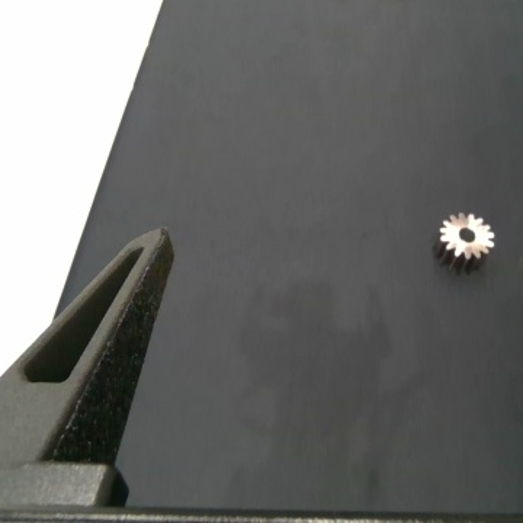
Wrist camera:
Q: Could you tell me the width of the gear seen at <464, 244>?
A: 5.3 cm
Q: Checking: how far is the gear seen at <464, 244> from my camera right now?
A: 43.2 cm
